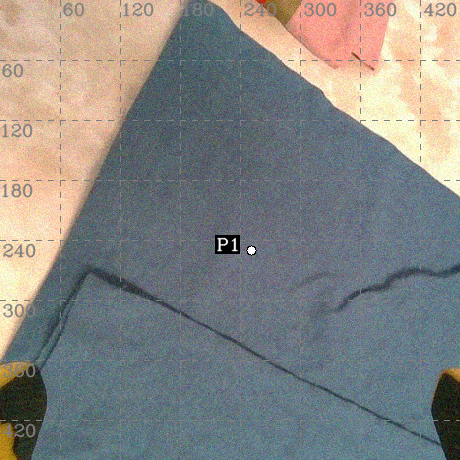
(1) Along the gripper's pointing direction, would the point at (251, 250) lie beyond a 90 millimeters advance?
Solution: Yep.
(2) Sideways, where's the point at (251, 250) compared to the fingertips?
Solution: Right: 9 millimeters.
